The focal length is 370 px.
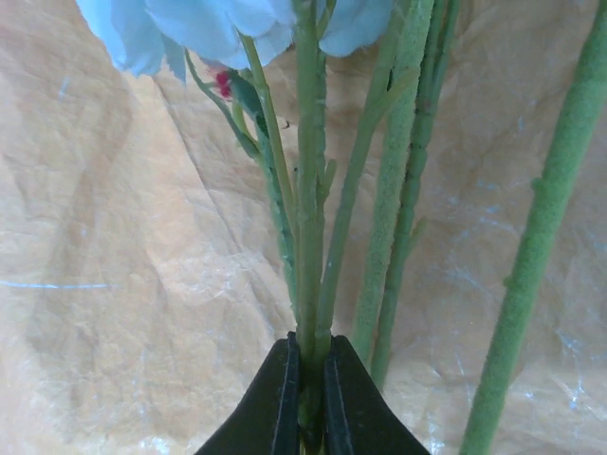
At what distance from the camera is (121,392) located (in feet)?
0.44

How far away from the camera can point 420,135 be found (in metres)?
0.12

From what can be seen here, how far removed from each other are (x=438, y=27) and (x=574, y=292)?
0.09 meters

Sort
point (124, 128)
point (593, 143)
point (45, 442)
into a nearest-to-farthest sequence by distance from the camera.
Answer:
point (593, 143) < point (45, 442) < point (124, 128)

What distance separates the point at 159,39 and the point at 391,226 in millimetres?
85

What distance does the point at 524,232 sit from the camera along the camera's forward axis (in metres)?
0.11

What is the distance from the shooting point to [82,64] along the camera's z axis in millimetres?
164

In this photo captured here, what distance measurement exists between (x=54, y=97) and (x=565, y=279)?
19.9cm

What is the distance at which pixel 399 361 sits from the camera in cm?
11.6

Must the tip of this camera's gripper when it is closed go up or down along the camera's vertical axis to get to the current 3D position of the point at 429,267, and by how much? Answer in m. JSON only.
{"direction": "up", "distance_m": 0.021}

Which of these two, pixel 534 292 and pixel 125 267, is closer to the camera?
pixel 534 292

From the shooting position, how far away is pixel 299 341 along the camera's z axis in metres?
0.09

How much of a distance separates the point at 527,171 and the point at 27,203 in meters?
0.18

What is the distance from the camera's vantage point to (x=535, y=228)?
0.11 m

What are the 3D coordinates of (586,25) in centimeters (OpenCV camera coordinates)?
(8.3, -5.9, 10.6)

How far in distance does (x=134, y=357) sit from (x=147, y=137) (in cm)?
9.1

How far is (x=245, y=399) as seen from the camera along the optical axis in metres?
0.06

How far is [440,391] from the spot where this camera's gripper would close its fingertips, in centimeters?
4.6

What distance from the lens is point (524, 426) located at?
0.10m

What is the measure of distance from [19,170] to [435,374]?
0.559ft

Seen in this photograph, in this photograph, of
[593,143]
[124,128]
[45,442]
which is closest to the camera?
[593,143]

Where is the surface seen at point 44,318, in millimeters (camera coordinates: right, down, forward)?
(-97, 34, 139)

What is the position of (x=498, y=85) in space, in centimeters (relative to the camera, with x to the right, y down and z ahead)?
(6.3, -4.5, 11.6)

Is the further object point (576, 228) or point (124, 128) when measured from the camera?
point (124, 128)

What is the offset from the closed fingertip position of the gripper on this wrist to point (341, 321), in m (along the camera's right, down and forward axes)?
(0.011, -0.003, 0.027)

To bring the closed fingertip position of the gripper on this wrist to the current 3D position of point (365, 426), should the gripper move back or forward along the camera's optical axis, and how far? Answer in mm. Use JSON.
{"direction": "back", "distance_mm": 41}

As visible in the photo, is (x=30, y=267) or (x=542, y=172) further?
(x=30, y=267)
